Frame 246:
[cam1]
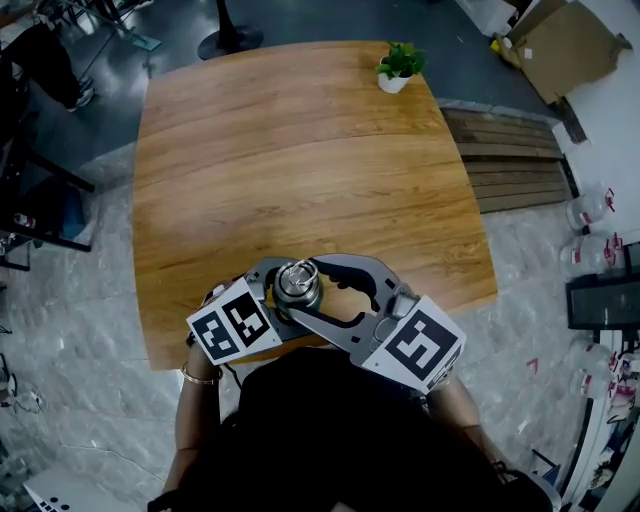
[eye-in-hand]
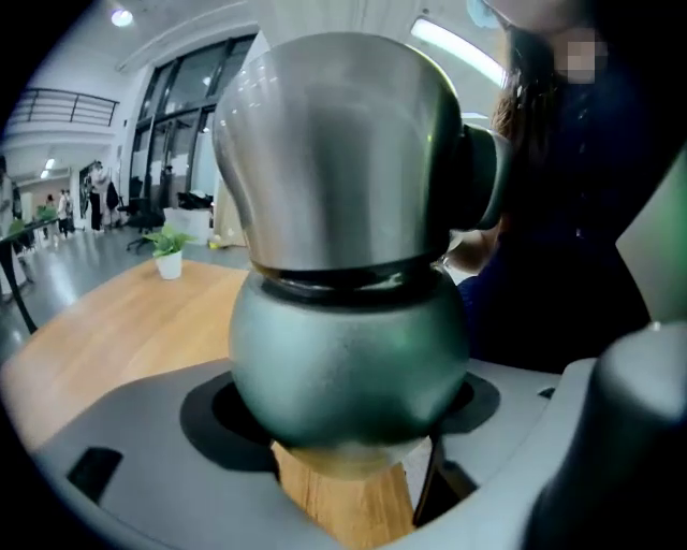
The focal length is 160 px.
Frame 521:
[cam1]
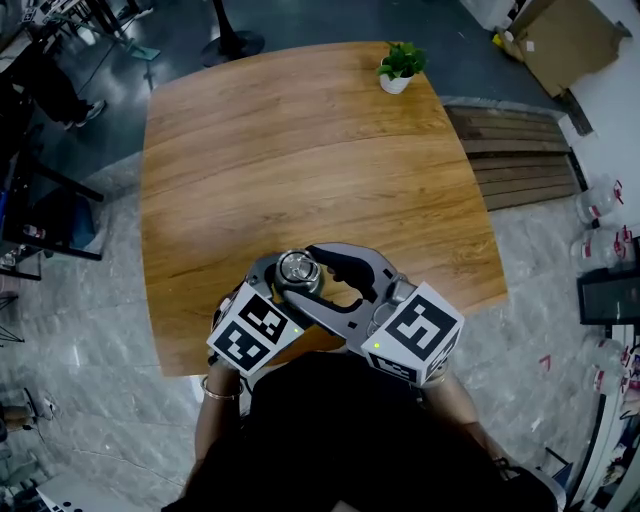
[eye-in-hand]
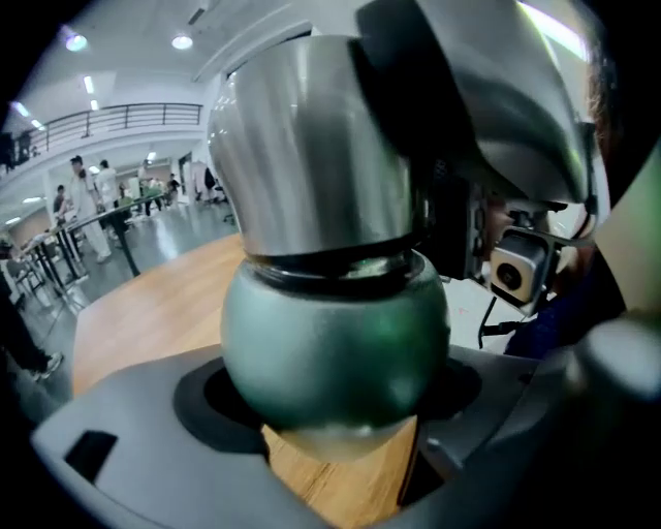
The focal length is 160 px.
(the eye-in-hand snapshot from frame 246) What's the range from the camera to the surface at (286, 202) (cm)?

4.1

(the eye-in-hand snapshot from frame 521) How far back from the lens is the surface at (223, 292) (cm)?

28.6

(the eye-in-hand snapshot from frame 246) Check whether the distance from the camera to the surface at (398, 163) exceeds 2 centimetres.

yes

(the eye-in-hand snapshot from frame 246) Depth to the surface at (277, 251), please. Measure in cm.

4.7

